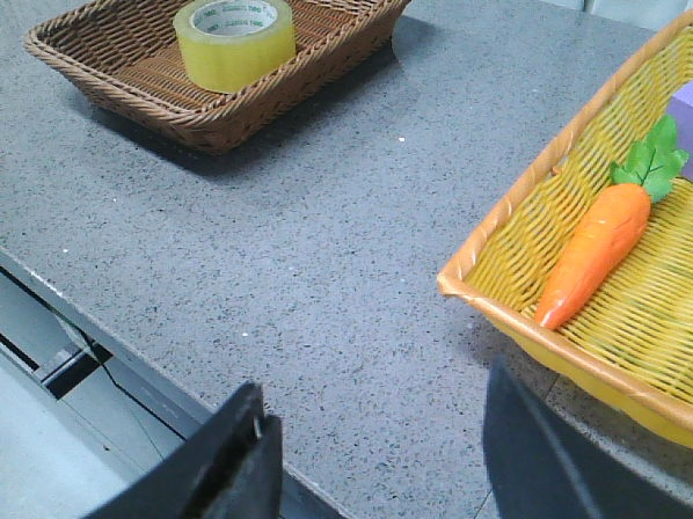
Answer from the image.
Q: With pixel columns counted from the left edge, is the toy carrot's column minus the centre column negative or positive?
Options: positive | negative
A: positive
Q: Which edge of the image, right or left, is the toy carrot closer to than the gripper is?
Options: right | left
A: right
